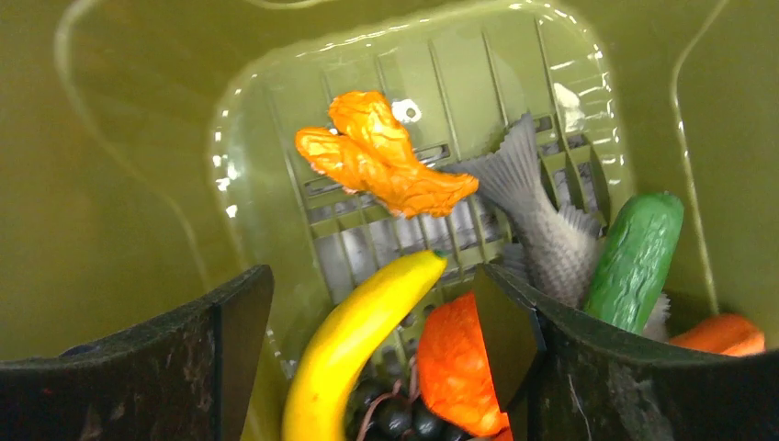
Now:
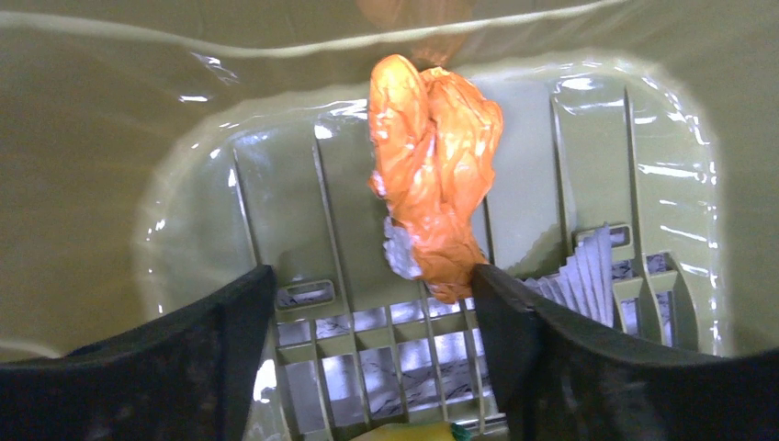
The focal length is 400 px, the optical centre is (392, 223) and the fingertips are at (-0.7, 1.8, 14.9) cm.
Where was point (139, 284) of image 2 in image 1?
[213, 187]
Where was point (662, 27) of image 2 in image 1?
out of view
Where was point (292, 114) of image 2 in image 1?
[304, 57]
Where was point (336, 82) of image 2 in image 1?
[331, 31]
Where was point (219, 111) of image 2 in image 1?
[255, 58]
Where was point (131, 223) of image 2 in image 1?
[203, 142]
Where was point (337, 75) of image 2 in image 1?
[332, 24]
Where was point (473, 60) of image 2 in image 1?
[423, 6]
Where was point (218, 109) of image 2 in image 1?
[255, 57]
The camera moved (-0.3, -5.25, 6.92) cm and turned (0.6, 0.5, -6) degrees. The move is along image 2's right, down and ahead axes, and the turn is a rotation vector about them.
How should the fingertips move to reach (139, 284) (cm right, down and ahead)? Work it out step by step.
In image 1: (213, 187)
Lens distortion: small
Without the rotation = (213, 187) rotated by (-0.6, -0.5, 6) degrees = (214, 172)
Disparity in y = 172 − 284 = -112 px
Pixels from centre = 172 − 223 = -51 px
Depth = (focal length × move down − pixels from centre × move ahead) ÷ disparity = (400 × (-5.25) − (-51) × 6.92) ÷ (-112) = (-2100 − (-352.92)) ÷ (-112) = -1747.08 ÷ (-112) = 15.6 cm
Right of the camera = (x − centre x) × depth ÷ focal length = (139 − 392) × 15.6 ÷ 400 = -9.9 cm
Down from the camera = (y − centre y) × depth ÷ focal length = (284 − 223) × 15.6 ÷ 400 = 2.4 cm
Offset = (right, down, depth) − fingertips = (-9.9, 2.4, 15.6) − (-0.7, 1.8, 14.9) = (-9.2, 0.6, 0.7) cm
Would closing now pinch that exact spot? no
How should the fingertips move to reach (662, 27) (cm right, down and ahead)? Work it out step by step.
In image 1: out of view, so can't triangulate
Depth ≈ 13.7 cm
Right of the camera ≈ 9.4 cm
Down from the camera ≈ -6.8 cm
Offset = (right, down, depth) − fingertips = (9.4, -6.8, 13.7) − (-0.7, 1.8, 14.9) = (10.1, -8.6, -1.2) cm
Would closing now pinch that exact spot? no
